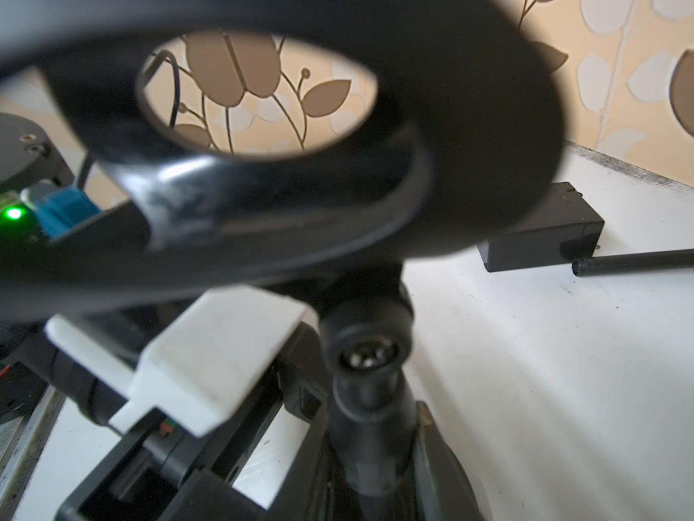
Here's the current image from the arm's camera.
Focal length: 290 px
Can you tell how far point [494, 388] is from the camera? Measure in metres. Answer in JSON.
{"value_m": 0.212}
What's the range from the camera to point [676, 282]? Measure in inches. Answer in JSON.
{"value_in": 9.3}
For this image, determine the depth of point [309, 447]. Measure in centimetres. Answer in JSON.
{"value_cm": 6.8}
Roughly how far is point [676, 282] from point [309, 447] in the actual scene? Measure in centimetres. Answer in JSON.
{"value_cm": 34.4}
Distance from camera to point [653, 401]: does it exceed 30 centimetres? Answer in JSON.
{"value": false}
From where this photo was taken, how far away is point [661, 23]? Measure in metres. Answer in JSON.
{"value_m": 0.308}
